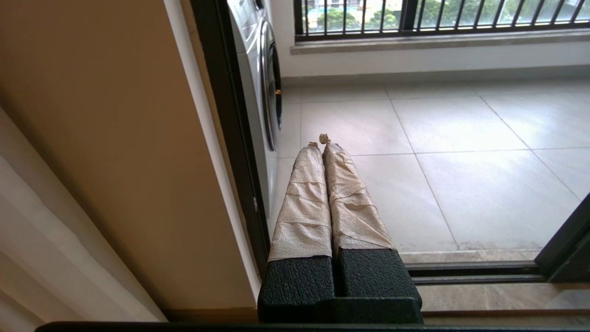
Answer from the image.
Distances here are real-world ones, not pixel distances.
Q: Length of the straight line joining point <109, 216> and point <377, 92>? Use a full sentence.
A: The segment joining point <109, 216> and point <377, 92> has a length of 1832 mm.
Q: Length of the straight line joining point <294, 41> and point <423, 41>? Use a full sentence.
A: The segment joining point <294, 41> and point <423, 41> has a length of 849 mm.
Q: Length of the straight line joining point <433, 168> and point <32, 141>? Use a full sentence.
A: The segment joining point <433, 168> and point <32, 141> has a length of 1469 mm.
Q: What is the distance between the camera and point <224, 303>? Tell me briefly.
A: Point <224, 303> is at a depth of 871 mm.
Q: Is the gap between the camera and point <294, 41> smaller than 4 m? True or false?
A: True.
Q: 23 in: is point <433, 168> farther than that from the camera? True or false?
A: True.
